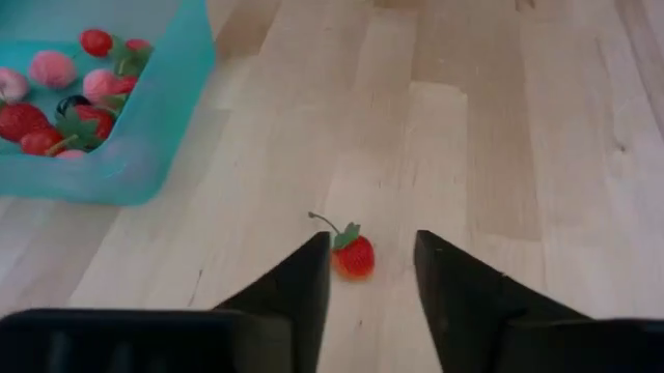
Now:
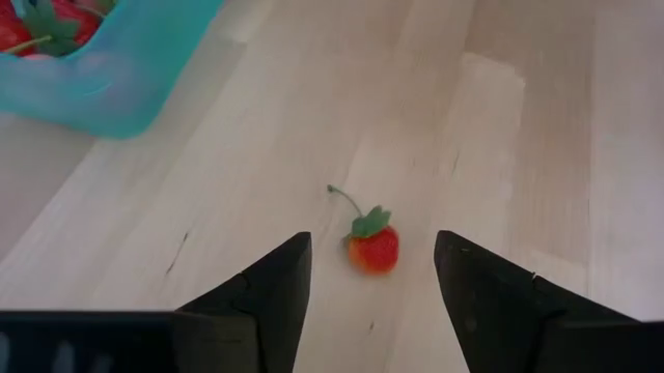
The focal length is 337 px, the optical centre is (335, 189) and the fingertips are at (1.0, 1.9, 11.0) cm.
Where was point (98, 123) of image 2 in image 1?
[120, 195]
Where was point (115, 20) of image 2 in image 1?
[127, 113]
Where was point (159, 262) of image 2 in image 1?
[182, 296]
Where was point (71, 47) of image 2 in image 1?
[93, 140]
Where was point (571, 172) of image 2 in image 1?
[516, 167]
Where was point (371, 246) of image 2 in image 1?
[348, 255]
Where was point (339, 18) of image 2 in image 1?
[303, 73]
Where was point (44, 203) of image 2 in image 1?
[85, 265]
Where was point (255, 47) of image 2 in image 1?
[238, 110]
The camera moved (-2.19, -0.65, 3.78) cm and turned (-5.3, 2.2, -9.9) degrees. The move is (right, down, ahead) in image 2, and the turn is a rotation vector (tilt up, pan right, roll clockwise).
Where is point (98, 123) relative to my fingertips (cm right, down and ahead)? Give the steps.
In image 1: (120, 195)
Lens distortion: small
With the camera's turn undone = (120, 195) rotated by (5.3, -2.2, 9.9) degrees = (105, 124)
Shift in x = 105 - 98 = 7 px, too small to triangulate
Estimated depth: about 17.3 cm
Right of the camera = (x - centre x) * depth / focal length = (98 - 335) * 17.3 / 337 = -12.2 cm
Down from the camera = (y - centre y) * depth / focal length = (123 - 189) * 17.3 / 337 = -3.4 cm
Offset = (right, down, depth) - fingertips = (-12.2, -3.4, 17.3) - (1.0, 1.9, 11.0) = (-13.2, -5.3, 6.3) cm
Between the fingers? no
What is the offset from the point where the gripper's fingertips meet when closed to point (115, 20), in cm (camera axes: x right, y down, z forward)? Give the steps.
In image 1: (127, 113)
Lens distortion: small, but the shift is too small to rely on once the turn is undone
Estimated depth: about 14.1 cm
Right of the camera: about -9.3 cm
Down from the camera: about -7.2 cm
Offset = (right, down, depth) - fingertips = (-9.3, -7.2, 14.1) - (1.0, 1.9, 11.0) = (-10.3, -9.1, 3.1) cm
Between the fingers? no
